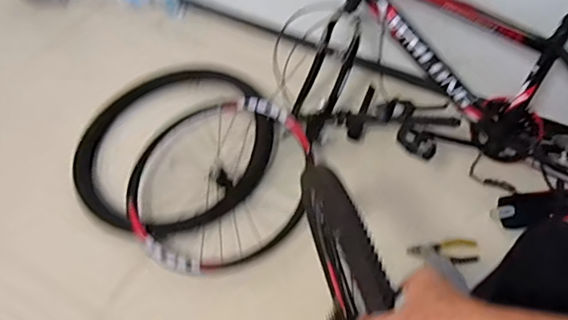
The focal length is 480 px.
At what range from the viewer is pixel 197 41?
1576 mm

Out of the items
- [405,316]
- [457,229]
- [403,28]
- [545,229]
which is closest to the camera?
[405,316]

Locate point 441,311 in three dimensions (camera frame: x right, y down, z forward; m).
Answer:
(0.153, 0.147, 0.458)

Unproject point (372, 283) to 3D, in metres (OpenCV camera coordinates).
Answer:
(0.099, 0.138, 0.536)

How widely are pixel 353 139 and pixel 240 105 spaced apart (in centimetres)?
31.1

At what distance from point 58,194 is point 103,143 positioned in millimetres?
175

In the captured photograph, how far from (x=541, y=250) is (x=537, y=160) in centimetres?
46.8

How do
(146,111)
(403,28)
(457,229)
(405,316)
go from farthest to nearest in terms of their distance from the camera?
(146,111)
(457,229)
(403,28)
(405,316)

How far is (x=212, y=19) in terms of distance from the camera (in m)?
1.621

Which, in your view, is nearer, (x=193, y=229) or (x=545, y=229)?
(x=545, y=229)

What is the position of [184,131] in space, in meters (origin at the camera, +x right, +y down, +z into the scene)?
(-0.259, -0.076, 1.311)

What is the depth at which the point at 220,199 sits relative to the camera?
1.221 metres

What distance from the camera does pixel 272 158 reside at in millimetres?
1286

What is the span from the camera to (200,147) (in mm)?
1245

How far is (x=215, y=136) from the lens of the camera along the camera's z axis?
1252 millimetres

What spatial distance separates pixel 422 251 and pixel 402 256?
0.358 ft

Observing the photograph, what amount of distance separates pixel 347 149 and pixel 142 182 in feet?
1.745

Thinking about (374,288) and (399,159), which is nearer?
(374,288)

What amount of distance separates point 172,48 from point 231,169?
0.564 metres

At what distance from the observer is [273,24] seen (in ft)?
4.927

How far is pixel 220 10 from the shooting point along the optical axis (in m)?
1.588

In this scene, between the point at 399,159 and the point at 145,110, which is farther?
the point at 145,110

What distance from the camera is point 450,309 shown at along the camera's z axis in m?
0.451
